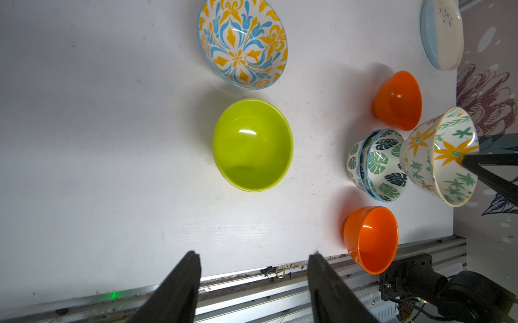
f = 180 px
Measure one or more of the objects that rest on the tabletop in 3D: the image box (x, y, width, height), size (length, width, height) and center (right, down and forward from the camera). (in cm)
lime green bowl: [213, 99, 80, 93], [11.0, 10.4, 5.3], [-1.3, -2.1, 25.9] cm

